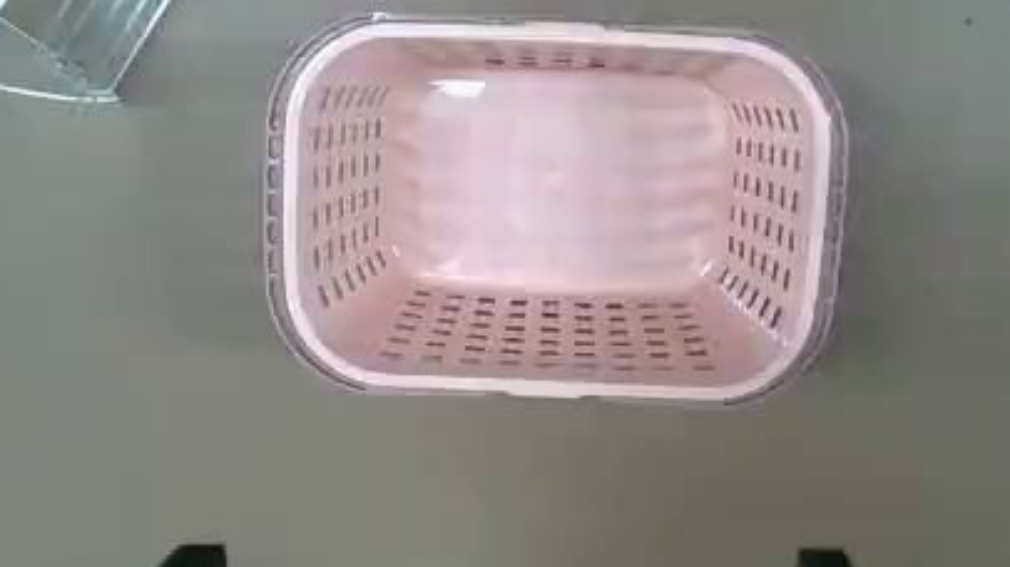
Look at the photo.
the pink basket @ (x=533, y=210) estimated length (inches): 11.8
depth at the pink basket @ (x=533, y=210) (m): 0.674
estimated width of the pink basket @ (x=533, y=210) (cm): 19.9
